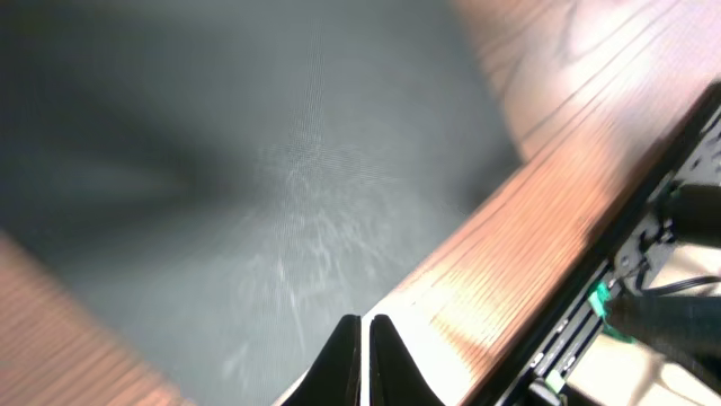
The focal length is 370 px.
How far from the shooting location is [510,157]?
0.663 ft

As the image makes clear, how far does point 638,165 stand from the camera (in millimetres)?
391

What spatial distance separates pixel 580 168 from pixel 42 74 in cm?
39.2

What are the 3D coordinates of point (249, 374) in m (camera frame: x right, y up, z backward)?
(-0.048, -0.072, -0.153)

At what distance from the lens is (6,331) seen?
18.2 centimetres

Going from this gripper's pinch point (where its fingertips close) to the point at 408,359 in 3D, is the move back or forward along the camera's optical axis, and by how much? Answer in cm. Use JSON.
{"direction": "back", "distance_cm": 2.6}

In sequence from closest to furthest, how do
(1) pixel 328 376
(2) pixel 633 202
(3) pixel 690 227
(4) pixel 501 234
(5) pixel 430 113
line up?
(1) pixel 328 376 → (5) pixel 430 113 → (4) pixel 501 234 → (3) pixel 690 227 → (2) pixel 633 202

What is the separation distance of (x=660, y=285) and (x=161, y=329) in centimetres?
51.0

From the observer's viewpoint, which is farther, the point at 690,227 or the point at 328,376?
the point at 690,227

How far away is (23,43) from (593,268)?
42.2 cm

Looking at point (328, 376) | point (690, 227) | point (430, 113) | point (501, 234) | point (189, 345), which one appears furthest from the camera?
point (690, 227)

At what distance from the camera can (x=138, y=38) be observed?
12.4 centimetres

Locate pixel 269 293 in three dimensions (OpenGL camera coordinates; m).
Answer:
(-0.039, -0.037, -0.153)

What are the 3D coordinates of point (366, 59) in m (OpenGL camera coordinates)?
(0.001, 0.063, -0.159)

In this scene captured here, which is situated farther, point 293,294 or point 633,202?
point 633,202

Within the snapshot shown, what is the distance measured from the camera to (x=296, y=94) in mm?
148

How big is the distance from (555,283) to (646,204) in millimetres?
125

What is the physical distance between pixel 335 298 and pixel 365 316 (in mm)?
20

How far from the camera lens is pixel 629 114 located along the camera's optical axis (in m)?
0.375

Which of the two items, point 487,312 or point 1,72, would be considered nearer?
point 1,72

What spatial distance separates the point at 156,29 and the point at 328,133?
0.071 meters

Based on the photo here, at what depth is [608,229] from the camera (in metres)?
0.376

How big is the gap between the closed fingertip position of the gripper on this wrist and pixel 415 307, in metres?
0.201

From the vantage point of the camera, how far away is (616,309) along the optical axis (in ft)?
0.448

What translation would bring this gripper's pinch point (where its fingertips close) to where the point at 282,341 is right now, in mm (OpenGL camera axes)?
(-34, -25, -62)

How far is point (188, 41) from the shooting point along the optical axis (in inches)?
5.11

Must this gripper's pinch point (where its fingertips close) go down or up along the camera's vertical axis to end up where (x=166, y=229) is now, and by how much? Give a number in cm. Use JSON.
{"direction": "up", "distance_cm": 2.4}
